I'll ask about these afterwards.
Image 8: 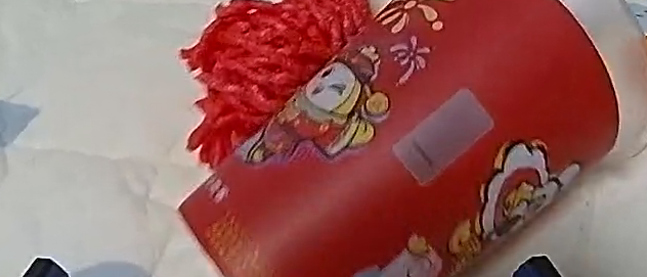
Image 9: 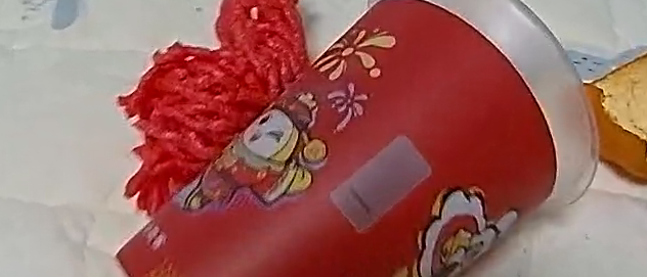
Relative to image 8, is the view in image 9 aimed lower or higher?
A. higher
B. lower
A
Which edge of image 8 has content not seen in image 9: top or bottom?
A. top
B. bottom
B
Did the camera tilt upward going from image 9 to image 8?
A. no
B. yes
A
